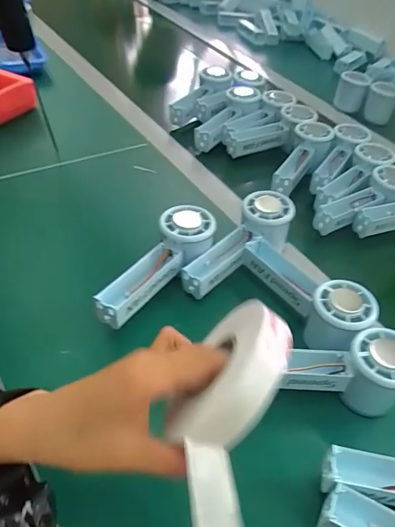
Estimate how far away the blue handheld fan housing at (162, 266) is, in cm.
40.5
